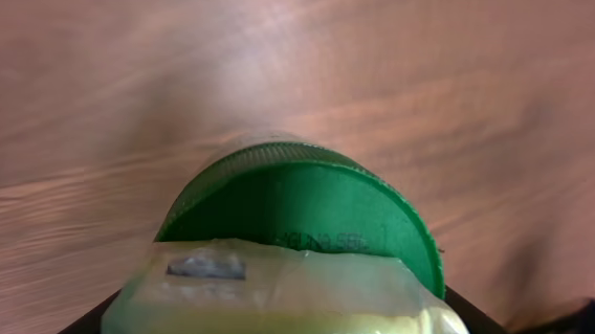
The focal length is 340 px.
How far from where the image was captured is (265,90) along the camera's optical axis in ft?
1.119

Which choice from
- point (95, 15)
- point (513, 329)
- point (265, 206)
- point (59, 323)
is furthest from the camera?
point (513, 329)

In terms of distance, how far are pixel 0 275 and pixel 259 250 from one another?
0.388 meters

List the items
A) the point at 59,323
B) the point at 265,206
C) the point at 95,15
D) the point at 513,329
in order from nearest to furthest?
1. the point at 265,206
2. the point at 95,15
3. the point at 59,323
4. the point at 513,329

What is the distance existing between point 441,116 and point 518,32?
0.423ft

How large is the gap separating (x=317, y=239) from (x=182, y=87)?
293 mm

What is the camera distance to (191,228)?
0.066 metres

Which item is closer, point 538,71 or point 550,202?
point 538,71

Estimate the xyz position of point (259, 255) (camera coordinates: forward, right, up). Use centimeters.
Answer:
(6.3, -0.7, -1.7)

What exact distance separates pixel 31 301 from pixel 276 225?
1.280ft

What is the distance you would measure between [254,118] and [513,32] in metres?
0.311

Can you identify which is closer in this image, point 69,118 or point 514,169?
point 69,118

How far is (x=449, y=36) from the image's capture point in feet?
1.230

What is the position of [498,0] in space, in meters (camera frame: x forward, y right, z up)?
(0.380, 0.220, 0.183)

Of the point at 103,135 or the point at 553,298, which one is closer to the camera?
the point at 103,135

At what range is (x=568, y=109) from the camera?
43.2 centimetres

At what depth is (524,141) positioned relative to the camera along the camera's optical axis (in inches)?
16.79

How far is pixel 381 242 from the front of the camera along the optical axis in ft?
0.231

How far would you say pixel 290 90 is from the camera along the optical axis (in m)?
0.347

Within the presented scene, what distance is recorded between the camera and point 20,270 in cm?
32.0

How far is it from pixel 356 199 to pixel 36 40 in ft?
1.129

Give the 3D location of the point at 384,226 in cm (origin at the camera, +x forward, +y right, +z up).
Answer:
(7.1, 1.8, -1.2)

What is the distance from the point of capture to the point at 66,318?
0.339 meters
